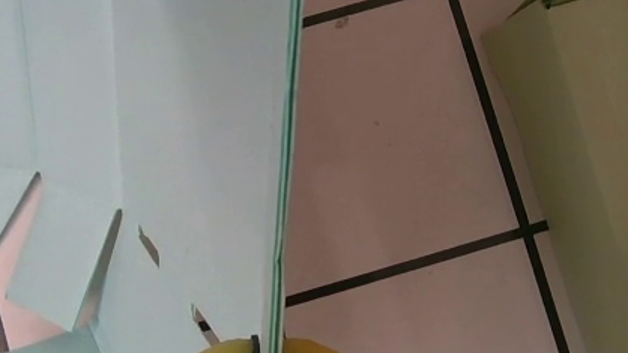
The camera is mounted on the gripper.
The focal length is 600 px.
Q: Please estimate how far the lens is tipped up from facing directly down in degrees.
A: 6
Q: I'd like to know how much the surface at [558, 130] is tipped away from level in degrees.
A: 87
